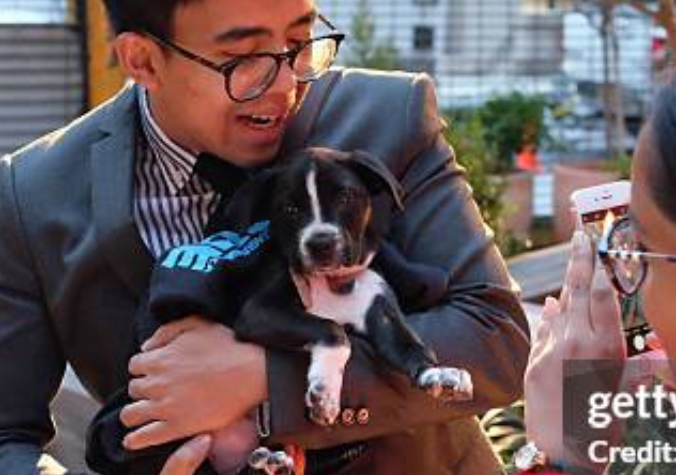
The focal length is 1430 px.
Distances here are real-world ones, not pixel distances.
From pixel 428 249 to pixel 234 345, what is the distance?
1.17 ft

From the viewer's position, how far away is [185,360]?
1913 millimetres

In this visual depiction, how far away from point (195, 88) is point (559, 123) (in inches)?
369

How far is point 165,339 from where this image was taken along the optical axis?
194cm

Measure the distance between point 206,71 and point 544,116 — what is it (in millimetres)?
8824

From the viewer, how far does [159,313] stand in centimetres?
194

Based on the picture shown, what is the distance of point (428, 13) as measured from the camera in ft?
36.7

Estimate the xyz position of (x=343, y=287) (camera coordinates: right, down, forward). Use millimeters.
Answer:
(8, 72, 2043)

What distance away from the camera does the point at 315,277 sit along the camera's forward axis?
2.02 metres

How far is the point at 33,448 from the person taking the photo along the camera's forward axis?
2087 millimetres

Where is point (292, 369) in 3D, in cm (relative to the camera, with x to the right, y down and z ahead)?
(-6, 18, 194)

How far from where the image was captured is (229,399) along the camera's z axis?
1.93 m

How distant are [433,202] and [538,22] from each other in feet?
32.6

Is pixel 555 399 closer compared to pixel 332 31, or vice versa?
pixel 555 399

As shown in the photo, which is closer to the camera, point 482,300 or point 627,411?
point 627,411

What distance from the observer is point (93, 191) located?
2.06m

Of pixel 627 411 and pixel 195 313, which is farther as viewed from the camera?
pixel 195 313

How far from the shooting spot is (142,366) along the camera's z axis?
192 centimetres

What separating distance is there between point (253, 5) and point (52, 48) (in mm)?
7531

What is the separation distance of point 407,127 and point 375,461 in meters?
0.50

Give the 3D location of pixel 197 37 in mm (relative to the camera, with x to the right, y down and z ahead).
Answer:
(-194, -278, 2013)
